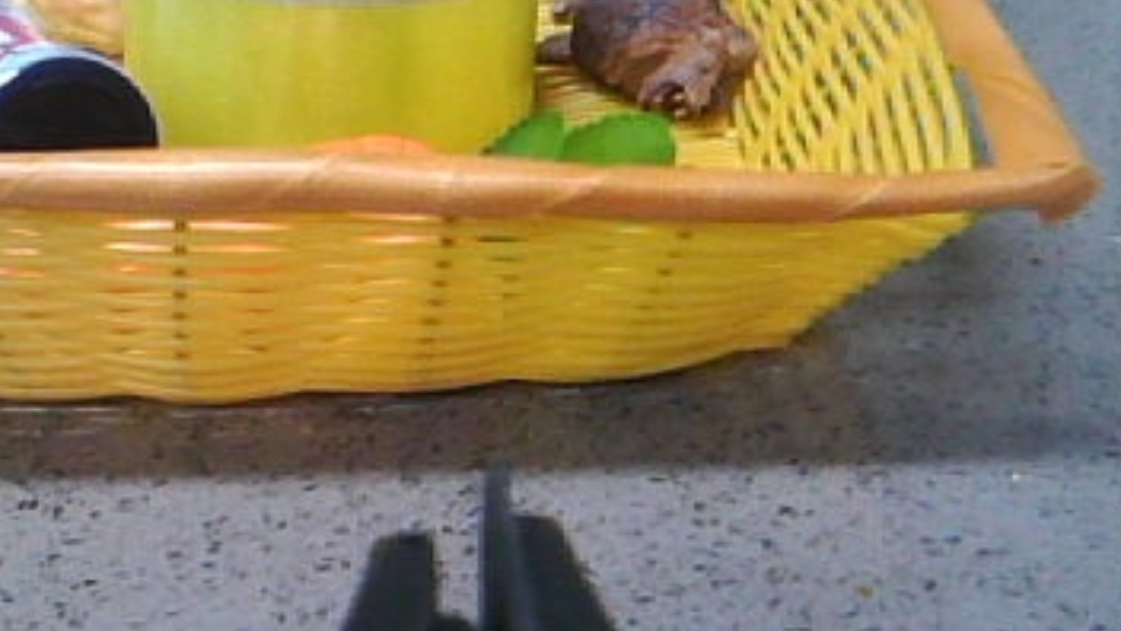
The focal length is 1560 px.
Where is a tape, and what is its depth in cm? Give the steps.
Location: (285, 23)
Edges: (124, 24), (532, 28)
Span in the image = √((532 − 124)² + (28 − 24)²) = 408 px
Actual span ≈ 10.2 cm
Distance from the camera = focal length × actual span / span in the image = 1560 × 10.2 / 408 = 39.0 cm
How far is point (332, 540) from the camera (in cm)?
27.2
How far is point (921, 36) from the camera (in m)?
0.330
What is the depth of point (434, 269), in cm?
27.0
